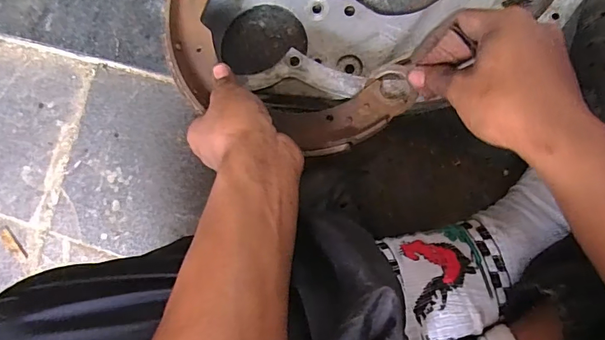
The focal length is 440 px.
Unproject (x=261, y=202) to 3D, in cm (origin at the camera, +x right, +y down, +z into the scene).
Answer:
(-2.6, 2.1, 27.8)

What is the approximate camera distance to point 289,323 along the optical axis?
27.5 centimetres

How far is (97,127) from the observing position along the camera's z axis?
0.496 meters

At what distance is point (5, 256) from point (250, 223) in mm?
399

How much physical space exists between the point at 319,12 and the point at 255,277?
11.93 inches

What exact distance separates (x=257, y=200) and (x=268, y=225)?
0.056 feet

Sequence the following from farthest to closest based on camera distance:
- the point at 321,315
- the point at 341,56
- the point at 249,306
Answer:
the point at 341,56, the point at 321,315, the point at 249,306

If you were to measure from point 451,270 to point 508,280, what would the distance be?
4.6 centimetres

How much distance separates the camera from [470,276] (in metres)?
0.318

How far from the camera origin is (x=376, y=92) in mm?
372

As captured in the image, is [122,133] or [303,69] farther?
[122,133]

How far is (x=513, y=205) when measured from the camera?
33.9 centimetres

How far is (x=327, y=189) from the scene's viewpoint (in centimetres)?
36.5

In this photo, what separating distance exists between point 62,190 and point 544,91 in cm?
48.6

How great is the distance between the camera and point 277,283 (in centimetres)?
26.3

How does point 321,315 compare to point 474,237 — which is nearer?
point 321,315

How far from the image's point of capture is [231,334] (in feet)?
0.765

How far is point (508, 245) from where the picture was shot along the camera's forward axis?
1.063 ft

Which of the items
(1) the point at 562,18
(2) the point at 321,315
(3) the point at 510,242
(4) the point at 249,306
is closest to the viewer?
(4) the point at 249,306

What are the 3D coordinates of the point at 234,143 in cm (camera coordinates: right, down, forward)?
(-4.5, -1.8, 29.6)

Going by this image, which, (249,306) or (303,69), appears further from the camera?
(303,69)

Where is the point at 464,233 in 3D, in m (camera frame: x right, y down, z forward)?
(0.126, 0.049, 0.338)

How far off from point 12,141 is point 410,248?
0.465 metres
